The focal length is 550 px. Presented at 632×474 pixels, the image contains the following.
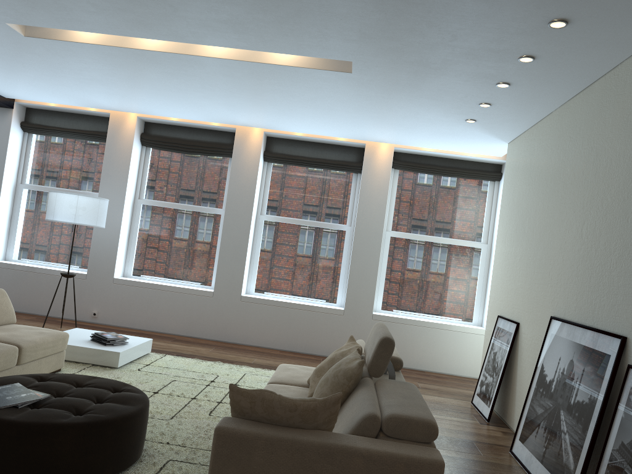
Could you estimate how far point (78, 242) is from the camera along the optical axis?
8142 mm

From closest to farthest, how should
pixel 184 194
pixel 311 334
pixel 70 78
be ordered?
pixel 70 78
pixel 311 334
pixel 184 194

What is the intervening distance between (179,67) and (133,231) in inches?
138

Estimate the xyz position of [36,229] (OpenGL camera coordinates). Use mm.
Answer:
(-4186, 115, -8186)

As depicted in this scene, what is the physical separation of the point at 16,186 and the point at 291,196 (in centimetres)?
415

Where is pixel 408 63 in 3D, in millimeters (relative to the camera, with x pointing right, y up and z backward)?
(739, 1392, -4385)

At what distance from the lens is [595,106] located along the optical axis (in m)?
4.19

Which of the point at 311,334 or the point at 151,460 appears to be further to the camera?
the point at 311,334

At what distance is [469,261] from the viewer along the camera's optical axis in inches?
307

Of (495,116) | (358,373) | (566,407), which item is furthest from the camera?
(495,116)

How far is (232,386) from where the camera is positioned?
8.12ft

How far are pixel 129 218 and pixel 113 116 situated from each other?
1.47 metres

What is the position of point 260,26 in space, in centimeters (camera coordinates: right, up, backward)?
(-41, 156, -405)

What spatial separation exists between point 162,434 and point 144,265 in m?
4.67

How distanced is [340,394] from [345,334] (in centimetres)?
510

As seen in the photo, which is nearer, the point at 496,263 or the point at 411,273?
the point at 496,263

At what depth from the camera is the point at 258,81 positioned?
5.39 m

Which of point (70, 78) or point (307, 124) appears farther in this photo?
point (307, 124)

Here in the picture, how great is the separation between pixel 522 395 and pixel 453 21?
330 cm

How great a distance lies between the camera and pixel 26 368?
4.39 metres

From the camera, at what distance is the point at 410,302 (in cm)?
783

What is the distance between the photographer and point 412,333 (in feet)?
24.5

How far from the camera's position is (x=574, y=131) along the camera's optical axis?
4526 millimetres
